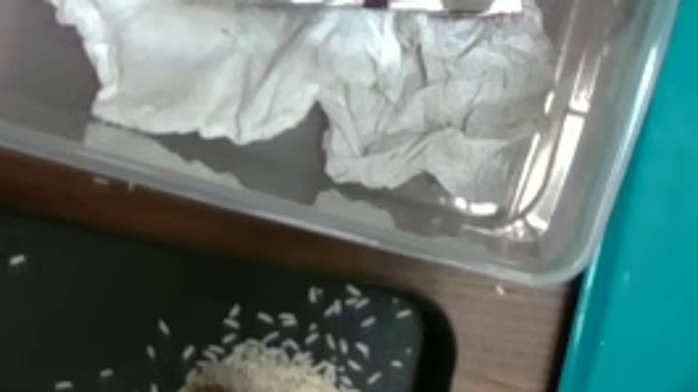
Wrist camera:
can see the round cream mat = Nope.
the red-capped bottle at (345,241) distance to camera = Not in this picture.
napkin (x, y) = (214,24)
